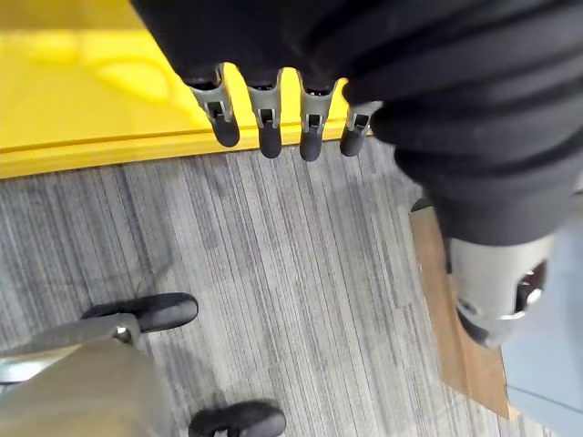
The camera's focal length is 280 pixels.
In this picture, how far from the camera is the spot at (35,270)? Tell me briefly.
The distance between the lens and the spot at (35,270) is 46.9 cm.
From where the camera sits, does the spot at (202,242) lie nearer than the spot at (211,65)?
No
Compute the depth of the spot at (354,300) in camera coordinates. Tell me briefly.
The spot at (354,300) is at a depth of 66.3 cm.
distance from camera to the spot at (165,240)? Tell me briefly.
The distance between the lens and the spot at (165,240) is 53.8 cm.
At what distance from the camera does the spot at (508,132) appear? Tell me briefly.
From the lens, the spot at (508,132) is about 4.7 cm away.
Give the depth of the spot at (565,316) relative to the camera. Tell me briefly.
The range from the camera to the spot at (565,316) is 48.7 cm.
